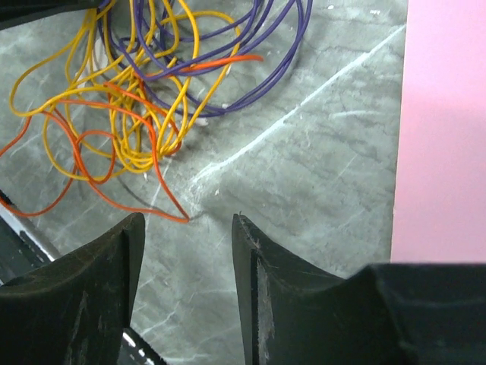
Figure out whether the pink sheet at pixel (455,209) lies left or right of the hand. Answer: right
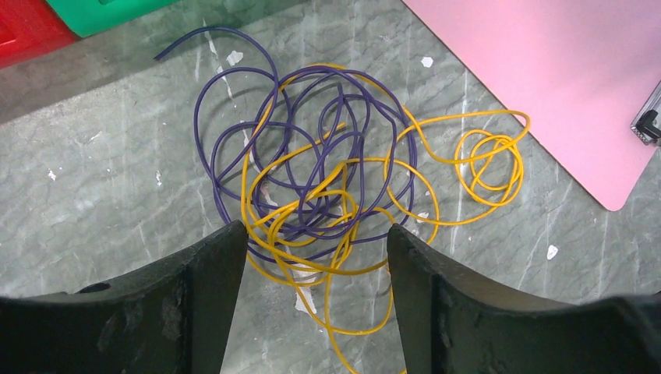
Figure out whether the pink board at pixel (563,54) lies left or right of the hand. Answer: right
